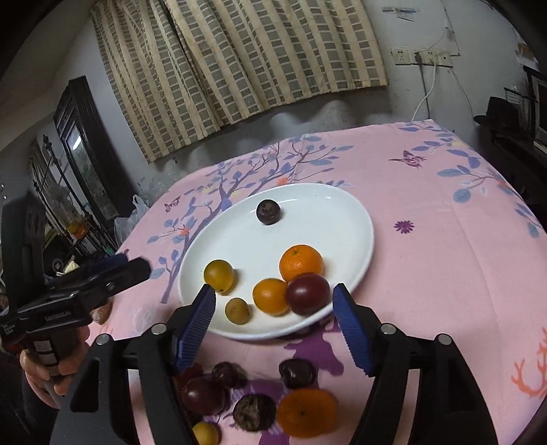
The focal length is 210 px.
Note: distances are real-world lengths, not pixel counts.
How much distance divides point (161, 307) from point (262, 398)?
214mm

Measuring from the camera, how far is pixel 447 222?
0.639 ft

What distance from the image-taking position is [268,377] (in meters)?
0.160

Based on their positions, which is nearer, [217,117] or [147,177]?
[217,117]

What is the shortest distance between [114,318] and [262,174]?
17.70 inches

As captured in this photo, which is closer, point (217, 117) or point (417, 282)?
point (417, 282)

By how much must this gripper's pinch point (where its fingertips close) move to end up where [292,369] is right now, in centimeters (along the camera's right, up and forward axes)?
(1.3, -7.1, 1.2)

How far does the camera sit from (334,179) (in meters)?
0.360

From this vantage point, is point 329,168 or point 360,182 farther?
point 329,168

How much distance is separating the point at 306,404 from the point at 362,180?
12.97 inches

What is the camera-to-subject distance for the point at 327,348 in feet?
0.536

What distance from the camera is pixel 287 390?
14.6cm

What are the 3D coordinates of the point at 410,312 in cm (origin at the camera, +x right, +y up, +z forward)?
(12.3, -7.1, 15.2)

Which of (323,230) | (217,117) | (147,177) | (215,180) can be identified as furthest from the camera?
(147,177)

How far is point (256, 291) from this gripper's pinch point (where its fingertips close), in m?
0.075

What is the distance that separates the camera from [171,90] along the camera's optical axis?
765 millimetres

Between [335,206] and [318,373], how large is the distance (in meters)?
0.211

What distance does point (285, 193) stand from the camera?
1.130 feet

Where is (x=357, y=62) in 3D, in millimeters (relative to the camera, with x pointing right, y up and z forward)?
(333, 683, 588)

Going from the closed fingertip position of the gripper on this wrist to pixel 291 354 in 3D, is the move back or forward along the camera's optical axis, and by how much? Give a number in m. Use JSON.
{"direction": "forward", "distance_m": 0.043}

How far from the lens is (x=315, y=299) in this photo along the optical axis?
0.535 feet

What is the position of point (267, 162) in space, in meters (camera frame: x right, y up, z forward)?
(-0.020, 0.182, 0.522)

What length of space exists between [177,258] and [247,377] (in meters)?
0.261

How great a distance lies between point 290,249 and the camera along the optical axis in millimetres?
217

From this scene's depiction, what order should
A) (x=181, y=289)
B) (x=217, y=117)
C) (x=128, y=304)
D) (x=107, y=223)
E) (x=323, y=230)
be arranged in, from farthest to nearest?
(x=107, y=223), (x=217, y=117), (x=128, y=304), (x=323, y=230), (x=181, y=289)

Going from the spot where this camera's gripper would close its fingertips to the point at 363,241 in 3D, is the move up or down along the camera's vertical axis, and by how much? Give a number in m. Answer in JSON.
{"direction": "up", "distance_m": 0.027}

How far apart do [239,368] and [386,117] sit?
1083mm
